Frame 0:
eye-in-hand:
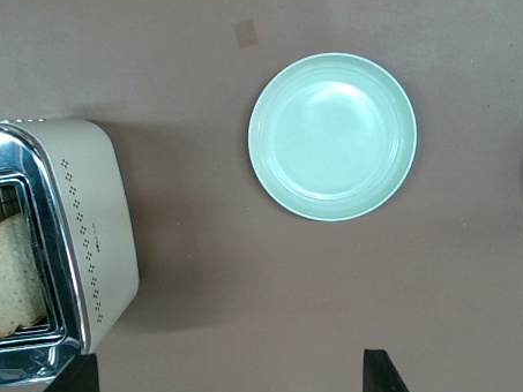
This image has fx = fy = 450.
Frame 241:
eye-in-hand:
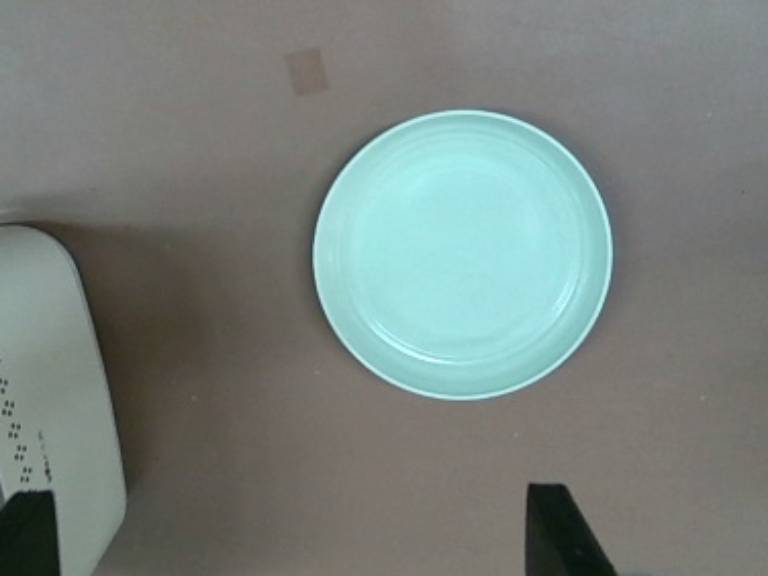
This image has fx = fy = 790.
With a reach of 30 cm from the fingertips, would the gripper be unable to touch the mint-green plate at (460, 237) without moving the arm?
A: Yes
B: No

A

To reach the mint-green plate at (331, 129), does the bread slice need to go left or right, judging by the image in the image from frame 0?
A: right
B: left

A

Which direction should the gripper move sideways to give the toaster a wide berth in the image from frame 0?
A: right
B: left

A

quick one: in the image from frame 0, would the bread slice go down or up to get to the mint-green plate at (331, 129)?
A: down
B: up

B

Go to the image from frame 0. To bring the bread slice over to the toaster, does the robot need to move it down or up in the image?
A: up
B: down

A

